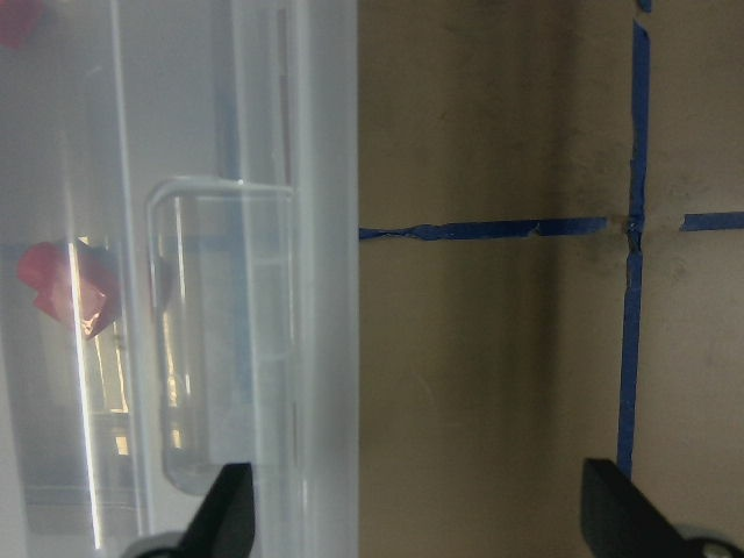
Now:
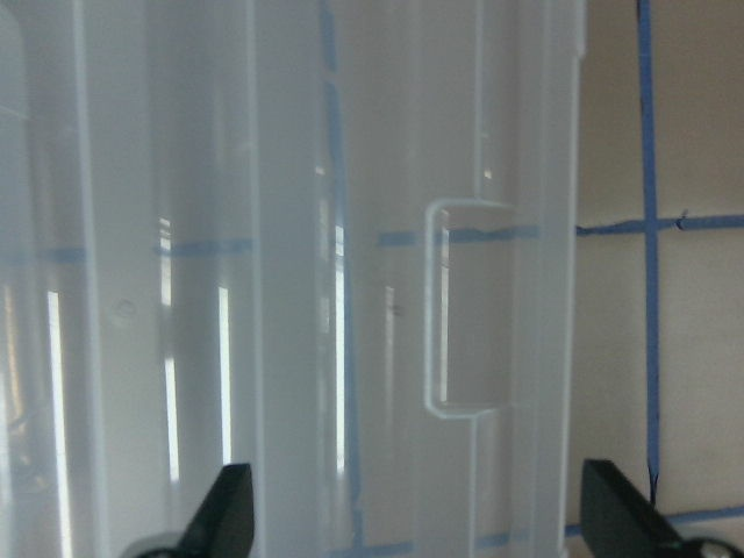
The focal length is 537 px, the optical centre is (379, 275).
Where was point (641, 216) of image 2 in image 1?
out of view
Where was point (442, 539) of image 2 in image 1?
out of view
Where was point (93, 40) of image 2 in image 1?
out of view
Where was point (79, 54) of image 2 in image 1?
out of view
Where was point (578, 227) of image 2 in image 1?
out of view
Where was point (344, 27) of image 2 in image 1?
out of view
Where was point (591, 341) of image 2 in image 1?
out of view
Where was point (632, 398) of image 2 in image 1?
out of view
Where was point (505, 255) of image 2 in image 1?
out of view
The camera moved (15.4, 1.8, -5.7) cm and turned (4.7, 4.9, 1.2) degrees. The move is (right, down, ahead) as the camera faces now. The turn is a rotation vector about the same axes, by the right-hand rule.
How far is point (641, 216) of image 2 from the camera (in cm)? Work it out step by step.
In image 1: out of view, so can't triangulate
Depth ≈ 41.0 cm
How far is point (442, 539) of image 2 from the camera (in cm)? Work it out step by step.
In image 1: out of view, so can't triangulate
Depth ≈ 41.8 cm
